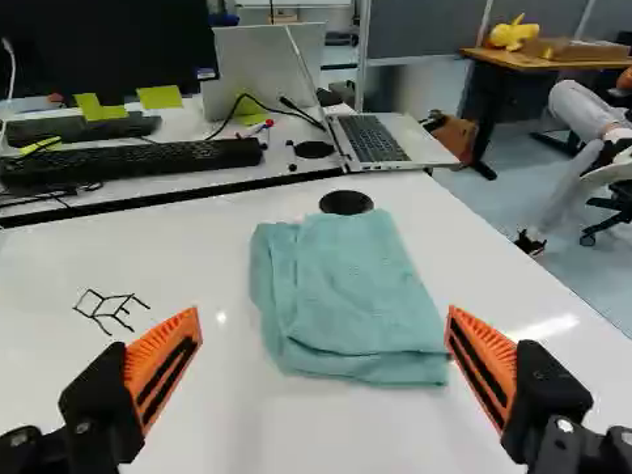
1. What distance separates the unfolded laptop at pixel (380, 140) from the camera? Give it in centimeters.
68.9 centimeters.
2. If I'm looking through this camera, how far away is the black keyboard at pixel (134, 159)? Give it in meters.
Depth: 0.589 meters.
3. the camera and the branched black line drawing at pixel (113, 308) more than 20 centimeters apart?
yes
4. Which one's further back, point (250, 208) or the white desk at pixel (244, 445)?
The more distant is point (250, 208).
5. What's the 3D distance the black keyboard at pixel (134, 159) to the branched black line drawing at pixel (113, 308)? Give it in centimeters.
34.4 centimeters
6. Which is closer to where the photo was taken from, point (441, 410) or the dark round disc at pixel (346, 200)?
Should be point (441, 410).
